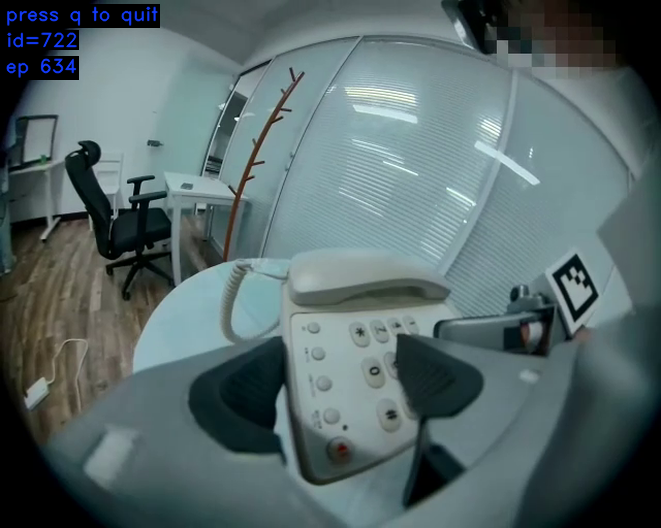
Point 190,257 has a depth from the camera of one hundred thirty-eight centimetres.
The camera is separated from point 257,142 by eighty-one centimetres.
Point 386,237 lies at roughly eighty centimetres from the camera.
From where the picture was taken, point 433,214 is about sixty-seven centimetres away.
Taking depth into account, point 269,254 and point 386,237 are ninety-three centimetres apart.
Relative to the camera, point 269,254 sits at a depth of one hundred twenty-three centimetres.
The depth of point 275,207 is one hundred twelve centimetres.
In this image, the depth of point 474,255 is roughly sixty-two centimetres.
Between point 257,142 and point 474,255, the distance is one hundred forty-two centimetres.
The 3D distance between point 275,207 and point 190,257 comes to one hundred twenty-two centimetres.
